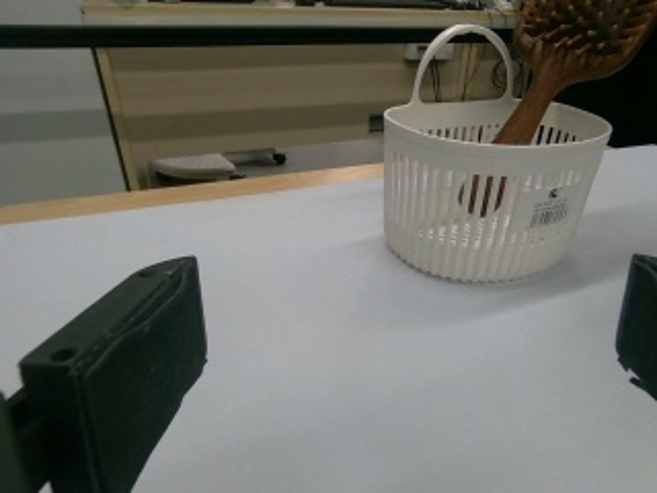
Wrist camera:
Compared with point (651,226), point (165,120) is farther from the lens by 98.4 centimeters.
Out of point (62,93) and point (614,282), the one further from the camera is point (62,93).
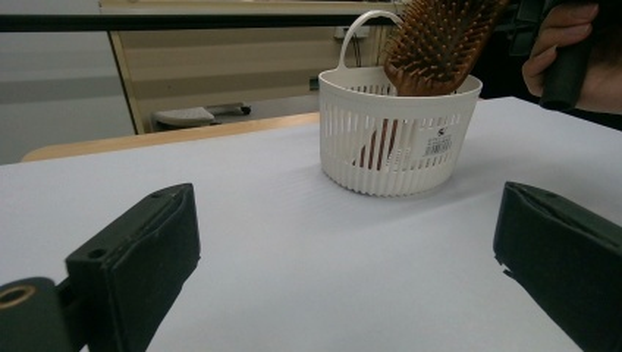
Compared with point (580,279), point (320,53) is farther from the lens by 144.5 centimeters.
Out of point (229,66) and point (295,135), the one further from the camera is point (229,66).
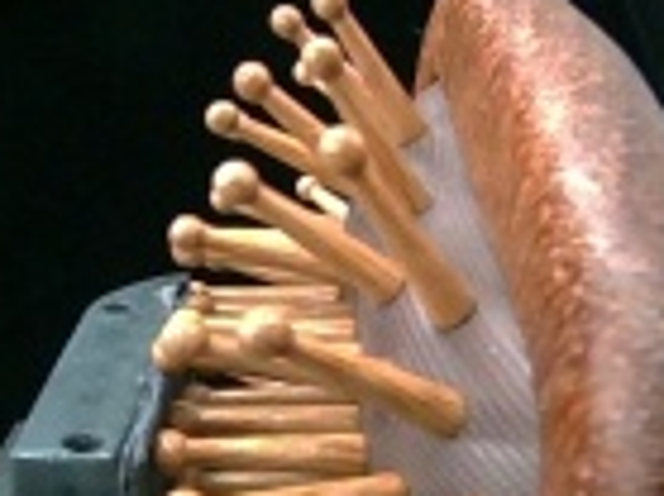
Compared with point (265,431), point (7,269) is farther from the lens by 114.1 centimeters.
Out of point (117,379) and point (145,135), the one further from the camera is point (145,135).
